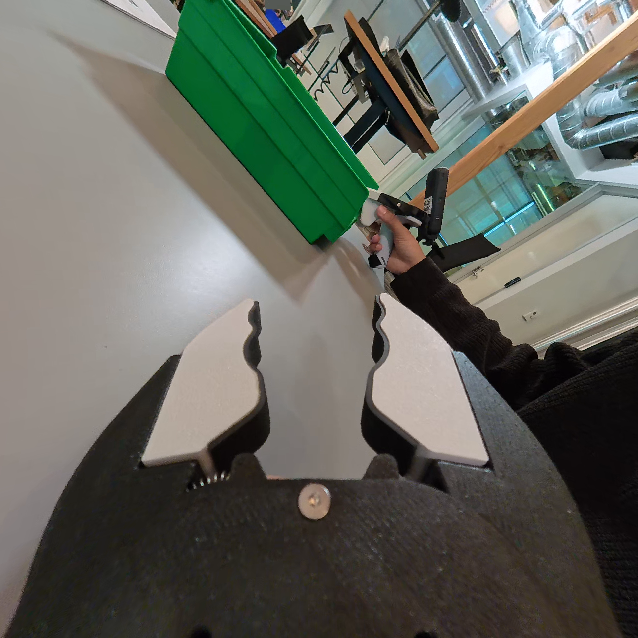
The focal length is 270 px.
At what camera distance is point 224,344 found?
0.094 meters

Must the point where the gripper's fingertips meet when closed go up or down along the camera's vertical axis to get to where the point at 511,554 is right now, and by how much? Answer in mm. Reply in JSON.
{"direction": "down", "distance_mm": 48}

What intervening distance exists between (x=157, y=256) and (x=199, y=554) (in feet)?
0.563

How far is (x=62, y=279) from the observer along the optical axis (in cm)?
12.4

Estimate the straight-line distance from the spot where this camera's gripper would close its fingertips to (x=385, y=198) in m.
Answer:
0.392

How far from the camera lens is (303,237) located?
1.216 ft

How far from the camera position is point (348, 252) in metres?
0.490

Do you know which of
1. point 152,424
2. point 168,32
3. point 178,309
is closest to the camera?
point 152,424

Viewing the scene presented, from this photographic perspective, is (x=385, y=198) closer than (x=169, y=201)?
No

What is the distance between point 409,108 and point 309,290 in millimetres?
1570

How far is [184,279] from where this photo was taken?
0.177 m

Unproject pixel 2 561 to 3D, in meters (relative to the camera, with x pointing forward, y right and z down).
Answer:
(0.075, -0.089, 0.068)

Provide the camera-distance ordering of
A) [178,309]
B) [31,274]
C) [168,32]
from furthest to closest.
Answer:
[168,32] → [178,309] → [31,274]

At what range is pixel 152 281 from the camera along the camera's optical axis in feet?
0.519

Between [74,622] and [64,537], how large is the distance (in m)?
0.017

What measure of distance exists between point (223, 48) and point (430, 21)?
726.8 cm

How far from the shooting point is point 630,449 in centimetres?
23.1

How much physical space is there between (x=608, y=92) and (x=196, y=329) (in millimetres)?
4351

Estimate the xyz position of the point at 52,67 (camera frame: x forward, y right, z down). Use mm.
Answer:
(192, -191, -181)

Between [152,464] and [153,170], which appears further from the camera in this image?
[153,170]

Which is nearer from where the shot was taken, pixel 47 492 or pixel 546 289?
pixel 47 492

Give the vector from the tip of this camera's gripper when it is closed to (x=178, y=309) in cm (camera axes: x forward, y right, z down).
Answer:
(1.7, -8.4, 0.4)

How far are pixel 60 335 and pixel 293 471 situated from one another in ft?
0.439

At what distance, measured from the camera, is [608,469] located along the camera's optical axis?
9.20 inches

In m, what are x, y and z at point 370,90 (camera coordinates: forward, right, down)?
(1.849, 0.355, -1.578)

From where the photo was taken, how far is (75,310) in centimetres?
12.2

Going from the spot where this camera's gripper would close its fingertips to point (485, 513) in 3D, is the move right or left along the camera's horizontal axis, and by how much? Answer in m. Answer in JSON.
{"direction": "right", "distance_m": 0.033}
